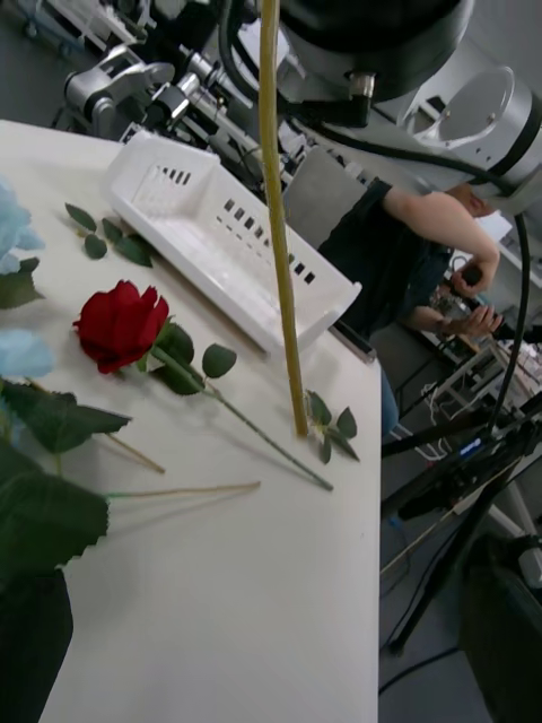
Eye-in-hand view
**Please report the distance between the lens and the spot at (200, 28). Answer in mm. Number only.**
1766

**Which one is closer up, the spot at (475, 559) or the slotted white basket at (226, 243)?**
slotted white basket at (226, 243)

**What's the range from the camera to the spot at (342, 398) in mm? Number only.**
701

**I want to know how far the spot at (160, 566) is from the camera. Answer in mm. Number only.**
292

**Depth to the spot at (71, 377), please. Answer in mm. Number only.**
361

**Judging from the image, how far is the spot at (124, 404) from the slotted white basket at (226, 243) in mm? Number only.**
510

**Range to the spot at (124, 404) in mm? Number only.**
378

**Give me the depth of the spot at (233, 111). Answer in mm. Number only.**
2702

